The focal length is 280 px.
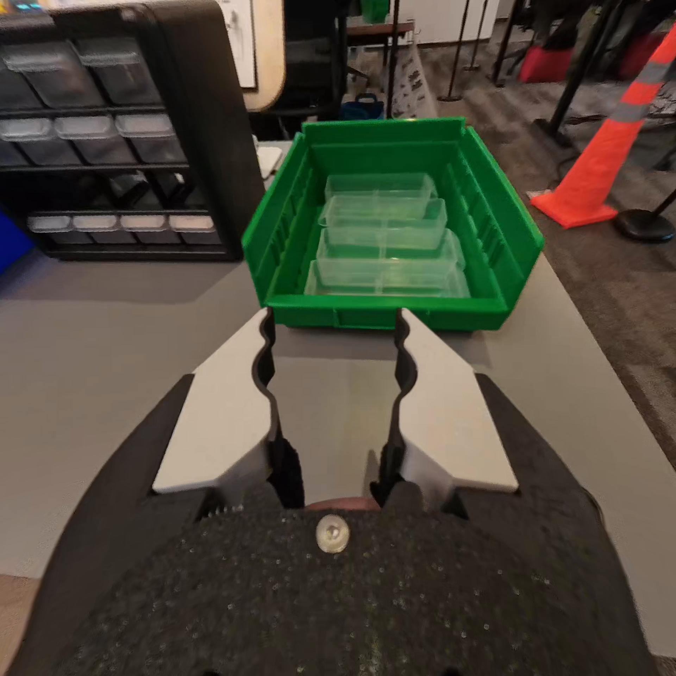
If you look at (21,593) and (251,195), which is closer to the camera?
(21,593)

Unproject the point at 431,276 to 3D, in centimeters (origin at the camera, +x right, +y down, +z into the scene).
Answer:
(9.9, -6.4, 29.9)

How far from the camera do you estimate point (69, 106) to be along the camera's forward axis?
251mm

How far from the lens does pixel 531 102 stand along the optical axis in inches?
109.08

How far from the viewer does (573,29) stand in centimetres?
294.5

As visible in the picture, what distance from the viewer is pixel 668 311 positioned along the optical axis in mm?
1082

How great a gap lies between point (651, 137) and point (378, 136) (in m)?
3.051

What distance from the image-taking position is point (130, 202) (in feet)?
1.104

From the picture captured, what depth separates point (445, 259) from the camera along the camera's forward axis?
12.26 inches

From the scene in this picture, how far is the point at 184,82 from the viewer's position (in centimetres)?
23.5

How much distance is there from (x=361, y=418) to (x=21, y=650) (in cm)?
19.7

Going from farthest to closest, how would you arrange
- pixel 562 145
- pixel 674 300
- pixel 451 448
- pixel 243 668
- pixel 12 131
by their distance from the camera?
1. pixel 562 145
2. pixel 674 300
3. pixel 12 131
4. pixel 451 448
5. pixel 243 668

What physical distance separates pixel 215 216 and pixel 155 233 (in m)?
0.098

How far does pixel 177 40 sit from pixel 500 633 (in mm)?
365

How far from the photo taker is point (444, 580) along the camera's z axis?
1.74 inches

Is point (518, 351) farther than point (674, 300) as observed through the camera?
No

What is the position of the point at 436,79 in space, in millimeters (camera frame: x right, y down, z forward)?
(1222, -3216, 3522)

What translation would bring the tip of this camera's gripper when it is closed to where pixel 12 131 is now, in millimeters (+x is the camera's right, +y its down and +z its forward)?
(-301, -176, 111)

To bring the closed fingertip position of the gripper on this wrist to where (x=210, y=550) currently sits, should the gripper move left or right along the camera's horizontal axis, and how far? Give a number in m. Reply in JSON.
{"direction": "left", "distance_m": 0.020}

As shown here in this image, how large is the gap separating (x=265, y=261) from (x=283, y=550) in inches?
8.74

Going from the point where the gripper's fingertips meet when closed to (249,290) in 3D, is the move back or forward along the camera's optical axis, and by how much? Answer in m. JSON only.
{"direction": "forward", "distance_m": 0.176}

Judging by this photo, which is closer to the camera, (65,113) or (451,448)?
(451,448)

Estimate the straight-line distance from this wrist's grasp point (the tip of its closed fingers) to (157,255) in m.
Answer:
0.321

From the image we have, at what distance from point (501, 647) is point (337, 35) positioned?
197.3 centimetres

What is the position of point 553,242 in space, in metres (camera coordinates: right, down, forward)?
(1.047, -0.463, 1.379)

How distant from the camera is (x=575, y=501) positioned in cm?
5.8

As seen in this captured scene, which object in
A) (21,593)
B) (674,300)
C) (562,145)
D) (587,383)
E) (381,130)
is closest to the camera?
(21,593)
